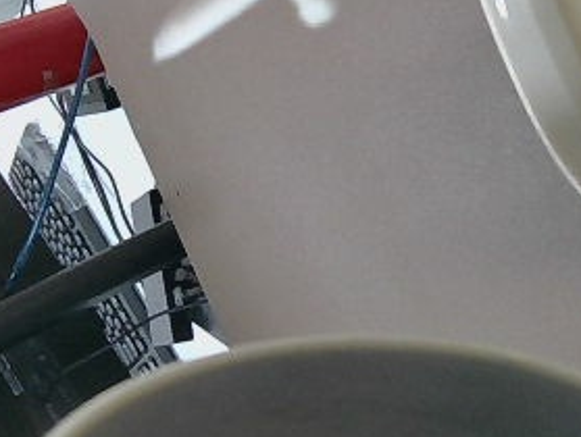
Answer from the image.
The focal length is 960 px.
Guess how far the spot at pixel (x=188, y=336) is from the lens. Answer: 33.8 inches.
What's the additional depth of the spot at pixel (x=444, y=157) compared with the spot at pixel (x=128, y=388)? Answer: 12.3 inches.
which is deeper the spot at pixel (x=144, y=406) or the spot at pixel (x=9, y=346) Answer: The spot at pixel (x=9, y=346).
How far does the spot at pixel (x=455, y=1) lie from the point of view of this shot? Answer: 16.0 inches.
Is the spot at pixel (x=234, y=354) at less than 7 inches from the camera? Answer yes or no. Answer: Yes.
